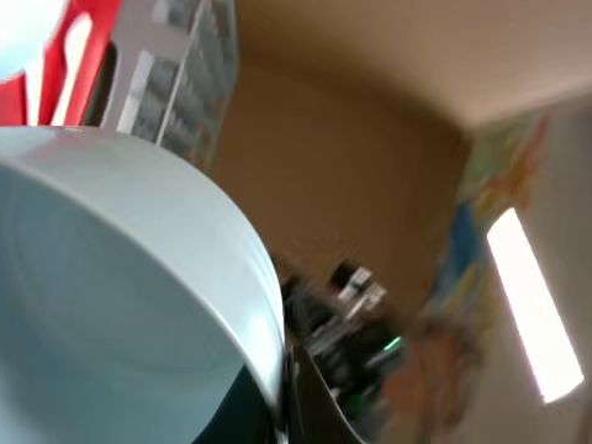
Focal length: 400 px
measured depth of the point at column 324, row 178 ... 1.104 meters
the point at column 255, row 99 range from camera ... 1.061 meters
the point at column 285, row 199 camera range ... 1.097 meters
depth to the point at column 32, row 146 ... 0.069 meters
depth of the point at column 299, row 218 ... 1.105 meters
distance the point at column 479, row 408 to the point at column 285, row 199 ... 0.754 meters
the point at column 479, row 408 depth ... 1.058 meters
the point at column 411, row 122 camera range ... 1.109 meters
